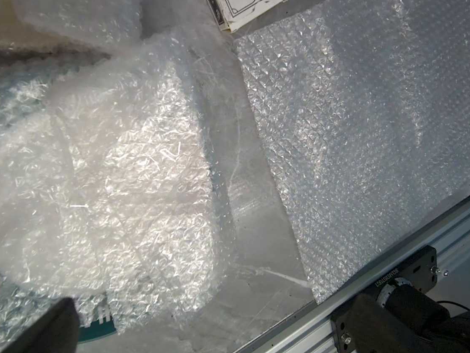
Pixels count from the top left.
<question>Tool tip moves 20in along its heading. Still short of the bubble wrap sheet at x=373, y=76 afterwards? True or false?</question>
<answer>False</answer>
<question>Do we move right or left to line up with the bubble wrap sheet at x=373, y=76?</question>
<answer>Should be right.</answer>
